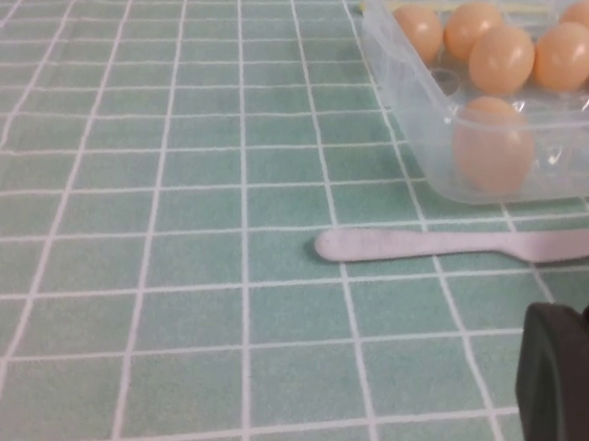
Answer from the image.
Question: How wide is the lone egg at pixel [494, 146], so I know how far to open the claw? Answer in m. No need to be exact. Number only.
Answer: 0.04

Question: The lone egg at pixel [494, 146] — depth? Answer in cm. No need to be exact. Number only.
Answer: 31

